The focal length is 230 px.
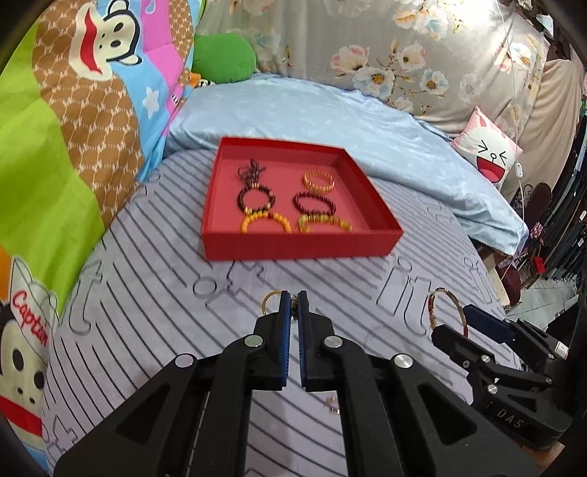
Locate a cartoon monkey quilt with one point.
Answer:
[73, 146]

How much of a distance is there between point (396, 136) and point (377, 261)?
1.905 ft

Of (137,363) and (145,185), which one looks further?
(145,185)

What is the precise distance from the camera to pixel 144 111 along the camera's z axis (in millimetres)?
285

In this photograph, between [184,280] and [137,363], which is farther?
[184,280]

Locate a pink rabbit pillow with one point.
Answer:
(488, 154)

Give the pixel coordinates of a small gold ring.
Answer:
[331, 403]

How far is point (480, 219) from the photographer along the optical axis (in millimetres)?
517

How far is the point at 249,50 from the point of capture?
0.779 m

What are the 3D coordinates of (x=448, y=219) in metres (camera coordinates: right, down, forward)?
(0.354, -0.043, 0.427)

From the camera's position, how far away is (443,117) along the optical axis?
3.119ft

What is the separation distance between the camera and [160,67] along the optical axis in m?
0.312

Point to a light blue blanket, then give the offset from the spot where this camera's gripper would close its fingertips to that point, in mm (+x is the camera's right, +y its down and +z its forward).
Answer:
(330, 117), offset (112, -401, 476)

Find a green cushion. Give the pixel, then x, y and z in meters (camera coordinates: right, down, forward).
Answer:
(223, 57), at (-0.290, -0.762, 0.686)

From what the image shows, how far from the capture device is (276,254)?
0.829 ft

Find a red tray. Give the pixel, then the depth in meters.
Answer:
[293, 250], 0.251 meters

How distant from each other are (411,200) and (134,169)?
53.8cm

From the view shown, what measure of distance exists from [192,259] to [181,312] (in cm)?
6.6

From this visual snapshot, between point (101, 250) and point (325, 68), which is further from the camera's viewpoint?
point (325, 68)

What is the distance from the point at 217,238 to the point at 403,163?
484 millimetres

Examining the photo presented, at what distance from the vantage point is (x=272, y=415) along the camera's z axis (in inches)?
5.88

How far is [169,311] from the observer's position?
0.192 metres

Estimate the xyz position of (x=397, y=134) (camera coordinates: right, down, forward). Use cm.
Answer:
(37.6, -37.3, 68.7)
